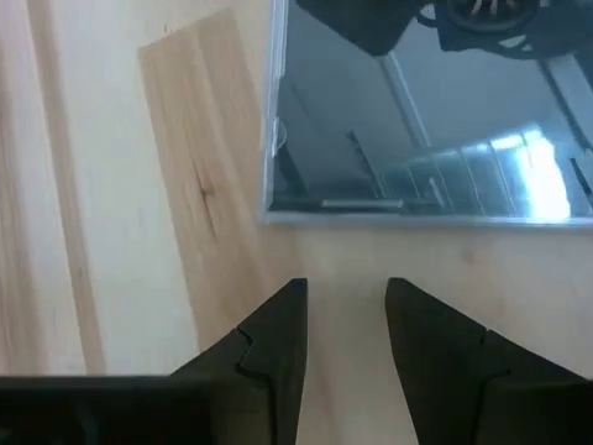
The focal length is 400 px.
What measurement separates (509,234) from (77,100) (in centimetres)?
14.6

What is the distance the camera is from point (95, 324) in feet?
0.439

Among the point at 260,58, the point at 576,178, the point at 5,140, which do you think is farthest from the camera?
the point at 5,140

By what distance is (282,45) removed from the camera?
0.122m

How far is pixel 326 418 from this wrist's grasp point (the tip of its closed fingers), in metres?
0.035

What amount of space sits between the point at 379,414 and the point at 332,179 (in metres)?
0.065

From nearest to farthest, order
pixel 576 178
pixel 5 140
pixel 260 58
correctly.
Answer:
pixel 576 178, pixel 260 58, pixel 5 140

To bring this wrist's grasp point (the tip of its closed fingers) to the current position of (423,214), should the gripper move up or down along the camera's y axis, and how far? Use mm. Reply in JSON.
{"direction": "up", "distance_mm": 22}

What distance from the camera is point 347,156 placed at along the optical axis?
113mm

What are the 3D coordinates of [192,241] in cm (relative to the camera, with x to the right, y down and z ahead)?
(-3.3, 0.6, 12.7)

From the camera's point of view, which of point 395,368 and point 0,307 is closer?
point 395,368

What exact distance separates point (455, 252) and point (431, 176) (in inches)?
0.84

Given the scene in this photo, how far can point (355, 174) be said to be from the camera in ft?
0.368

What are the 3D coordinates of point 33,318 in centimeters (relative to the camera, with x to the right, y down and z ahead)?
(-9.1, 3.3, 14.1)

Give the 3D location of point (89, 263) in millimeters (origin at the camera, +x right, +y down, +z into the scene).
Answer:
(-69, 14, 137)

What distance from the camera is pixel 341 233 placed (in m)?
0.112

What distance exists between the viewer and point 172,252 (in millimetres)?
129

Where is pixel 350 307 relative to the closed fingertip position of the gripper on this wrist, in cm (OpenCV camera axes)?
(0.1, 0.4, 0.2)

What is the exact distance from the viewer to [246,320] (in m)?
0.079

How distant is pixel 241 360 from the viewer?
6.4cm

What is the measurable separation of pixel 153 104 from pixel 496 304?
4.72 inches

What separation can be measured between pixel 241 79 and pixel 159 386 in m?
0.107

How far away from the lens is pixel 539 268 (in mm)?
97

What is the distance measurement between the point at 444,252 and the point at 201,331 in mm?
75

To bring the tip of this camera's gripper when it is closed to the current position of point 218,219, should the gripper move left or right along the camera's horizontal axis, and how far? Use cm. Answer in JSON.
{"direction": "left", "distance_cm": 3.8}

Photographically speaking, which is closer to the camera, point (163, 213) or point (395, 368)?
point (395, 368)
